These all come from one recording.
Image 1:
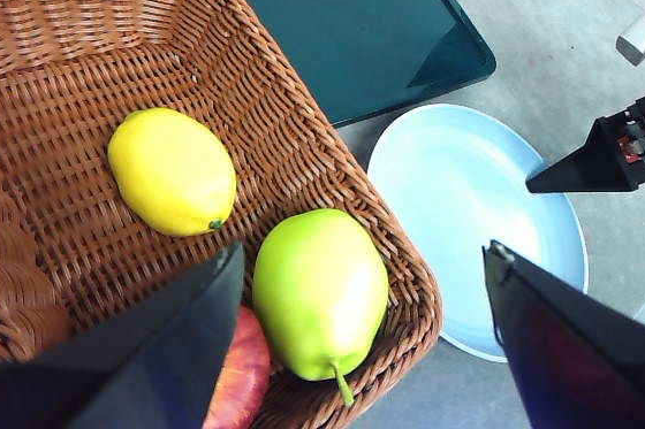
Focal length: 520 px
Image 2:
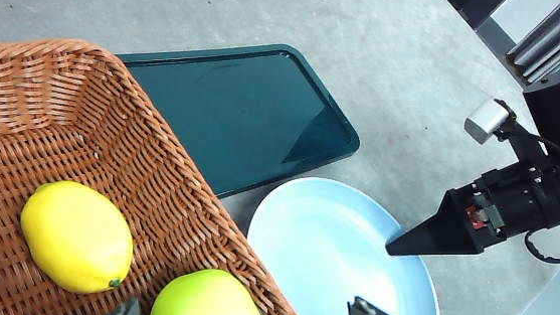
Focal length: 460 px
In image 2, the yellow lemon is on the left.
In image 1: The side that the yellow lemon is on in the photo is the left.
